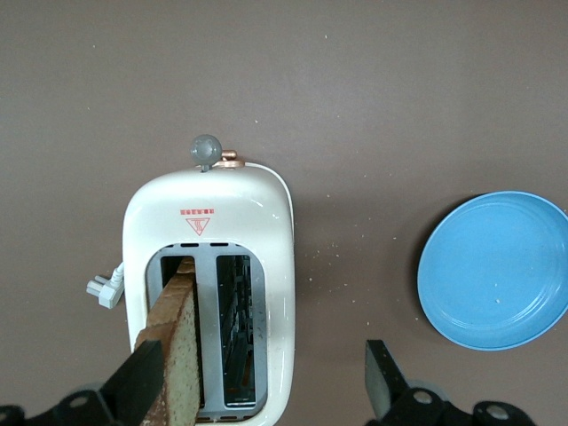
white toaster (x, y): (266,213)
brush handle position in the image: No brush handle visible
